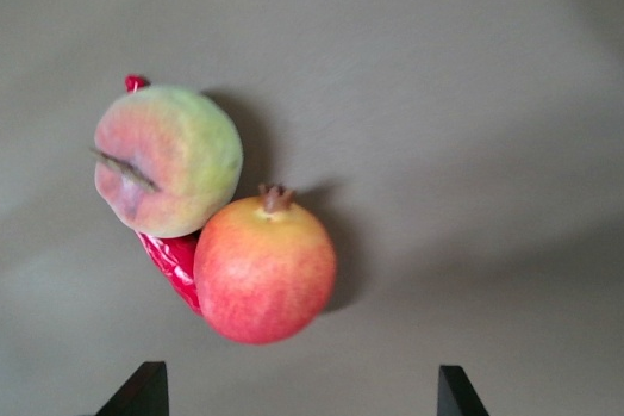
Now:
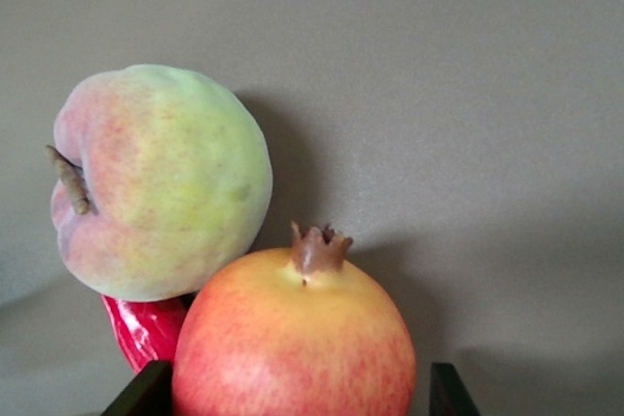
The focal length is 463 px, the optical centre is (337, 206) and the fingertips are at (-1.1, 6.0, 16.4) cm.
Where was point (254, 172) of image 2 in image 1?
[241, 152]
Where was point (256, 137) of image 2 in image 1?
[234, 128]
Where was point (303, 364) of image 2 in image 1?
[272, 262]
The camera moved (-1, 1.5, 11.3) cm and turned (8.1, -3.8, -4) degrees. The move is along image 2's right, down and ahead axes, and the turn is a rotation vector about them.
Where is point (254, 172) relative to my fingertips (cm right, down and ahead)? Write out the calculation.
Same point in image 1: (241, 152)
Lens distortion: small
Without the rotation = (241, 152) rotated by (-8.1, 3.8, 4) degrees = (275, 213)
Parallax in y = 213 - 172 = 41 px
Pixels from centre = 213 - 206 = 7 px
Depth = (focal length · move down - pixels from centre · move ahead) / parallax = (463 · 1.5 - 7 · 11.3) / 41 = (694.5 - 79.1) / 41 = 615.4 / 41 = 15.0 cm
Right of the camera = (x - centre x) · depth / focal length = (254 - 337) · 15.0 / 463 = -2.7 cm
Down from the camera = (y - centre y) · depth / focal length = (172 - 206) · 15.0 / 463 = -1.1 cm
Offset = (right, down, depth) - fingertips = (-2.7, -1.1, 15.0) - (-1.1, 6.0, 16.4) = (-1.6, -7.1, -1.4) cm
Between the fingers? no
